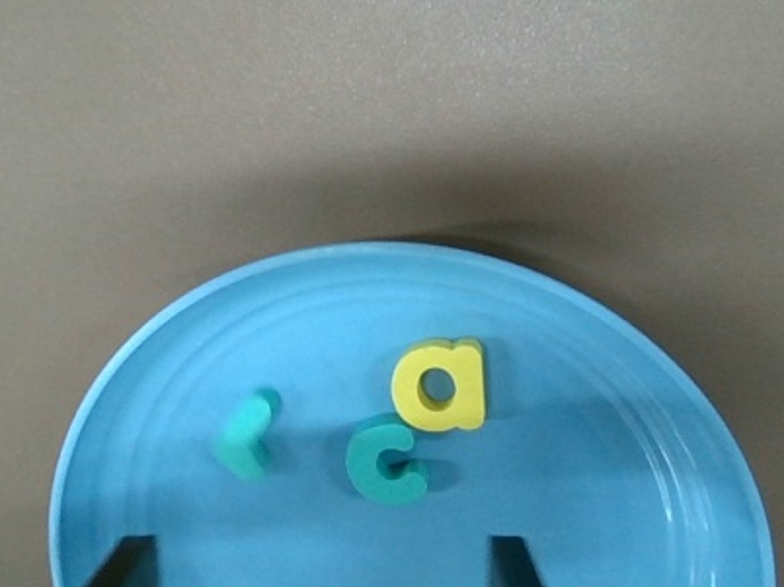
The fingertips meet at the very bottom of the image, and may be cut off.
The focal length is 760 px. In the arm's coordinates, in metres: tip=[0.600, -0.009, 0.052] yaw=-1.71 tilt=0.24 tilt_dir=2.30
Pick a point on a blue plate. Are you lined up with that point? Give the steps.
Blue plate: pixel (636, 449)
Where the gripper would land: (359, 460)
Offset right in the image: about 0.074 m
Offset up in the image: about 0.005 m
Image right, in the arm's axes = (cos(yaw), sin(yaw)) = (cos(-1.71), sin(-1.71)) = (-0.139, -0.990)
Image up, in the arm's axes = (-sin(yaw), cos(yaw)) = (0.990, -0.139)
Move = offset right * image right + offset up * image up = 0.074 * (-0.139, -0.990) + 0.005 * (0.990, -0.139) = (-0.005, -0.074) m
Goal = tip + move = (0.600, -0.009) + (-0.005, -0.074) = (0.595, -0.083) m
Length of the move = sqrt((-0.005)^2 + (-0.074)^2) = 0.074 m
Lined up (within 0.02 m)? 0.074 >= 0.02, so no
